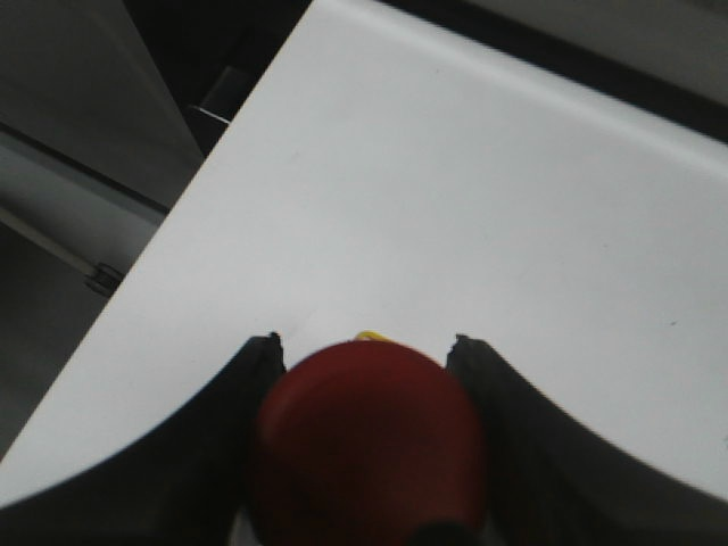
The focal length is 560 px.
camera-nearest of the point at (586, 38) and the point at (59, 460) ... the point at (59, 460)
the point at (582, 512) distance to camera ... 0.066 m
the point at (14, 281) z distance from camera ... 0.970 m
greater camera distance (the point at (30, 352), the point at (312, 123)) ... the point at (30, 352)
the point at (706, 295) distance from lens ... 0.219 m
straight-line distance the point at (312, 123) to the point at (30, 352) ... 0.888 m
